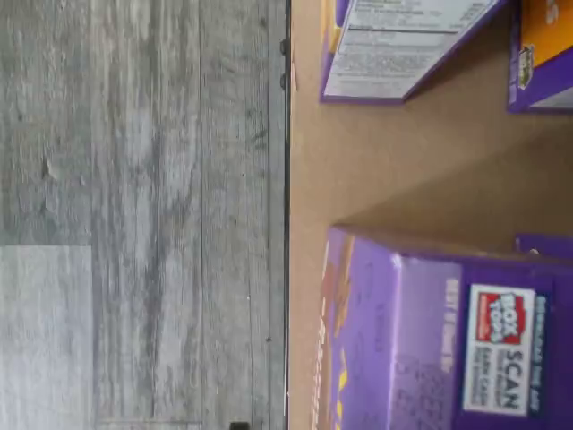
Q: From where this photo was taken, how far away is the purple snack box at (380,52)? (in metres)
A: 0.203
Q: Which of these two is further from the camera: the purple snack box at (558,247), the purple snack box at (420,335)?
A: purple snack box at (558,247)
